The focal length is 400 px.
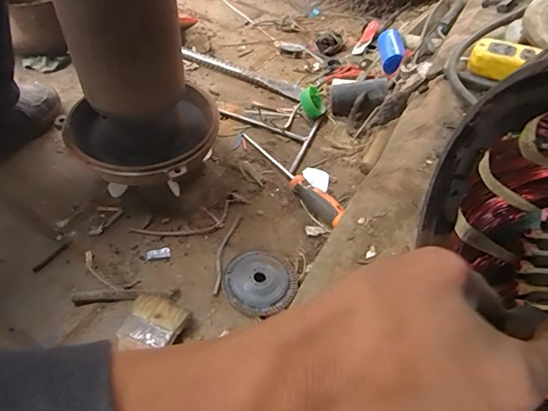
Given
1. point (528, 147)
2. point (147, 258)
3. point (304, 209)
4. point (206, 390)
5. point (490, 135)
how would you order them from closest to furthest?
point (206, 390) → point (528, 147) → point (490, 135) → point (147, 258) → point (304, 209)

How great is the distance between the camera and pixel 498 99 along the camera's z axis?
0.734 ft

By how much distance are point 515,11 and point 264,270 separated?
0.620 meters

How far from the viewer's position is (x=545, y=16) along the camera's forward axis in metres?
0.622

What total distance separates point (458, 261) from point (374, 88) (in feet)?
2.005

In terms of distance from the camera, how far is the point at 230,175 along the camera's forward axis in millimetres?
661

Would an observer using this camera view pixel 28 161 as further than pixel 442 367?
Yes

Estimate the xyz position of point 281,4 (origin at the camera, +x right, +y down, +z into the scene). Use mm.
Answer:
(19, -538, 1083)

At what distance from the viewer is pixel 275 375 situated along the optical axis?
0.138 m

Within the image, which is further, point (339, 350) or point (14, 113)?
point (14, 113)

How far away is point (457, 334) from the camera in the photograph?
157mm

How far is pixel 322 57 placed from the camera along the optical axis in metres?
0.891

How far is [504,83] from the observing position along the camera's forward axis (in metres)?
0.214

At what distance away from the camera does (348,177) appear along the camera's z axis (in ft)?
2.208

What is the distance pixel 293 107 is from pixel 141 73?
15.44 inches

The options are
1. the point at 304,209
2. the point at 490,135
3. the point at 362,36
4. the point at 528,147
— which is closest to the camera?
the point at 528,147

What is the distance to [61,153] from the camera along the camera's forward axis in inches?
26.18

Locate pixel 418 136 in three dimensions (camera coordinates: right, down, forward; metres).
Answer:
(0.193, -0.093, 0.551)

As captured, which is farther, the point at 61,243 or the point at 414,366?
the point at 61,243

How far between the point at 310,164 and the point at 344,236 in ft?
0.965

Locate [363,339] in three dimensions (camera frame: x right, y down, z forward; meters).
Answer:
(0.033, 0.049, 0.151)

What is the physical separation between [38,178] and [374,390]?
2.122ft

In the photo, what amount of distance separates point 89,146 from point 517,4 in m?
0.770
